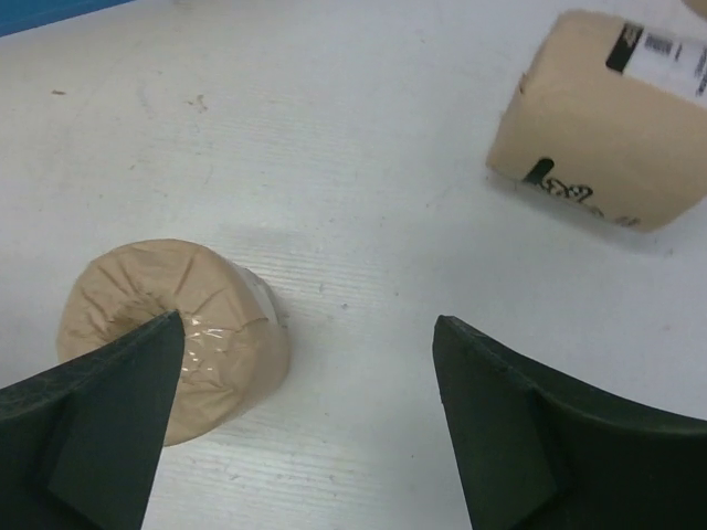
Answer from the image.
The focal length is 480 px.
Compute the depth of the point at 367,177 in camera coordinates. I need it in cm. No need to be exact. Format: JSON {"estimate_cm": 36}
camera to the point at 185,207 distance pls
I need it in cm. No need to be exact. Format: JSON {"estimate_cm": 36}
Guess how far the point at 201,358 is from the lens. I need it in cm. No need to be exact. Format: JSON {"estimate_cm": 23}
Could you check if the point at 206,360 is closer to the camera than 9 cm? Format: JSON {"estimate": false}
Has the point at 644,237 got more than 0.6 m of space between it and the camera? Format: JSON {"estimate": false}
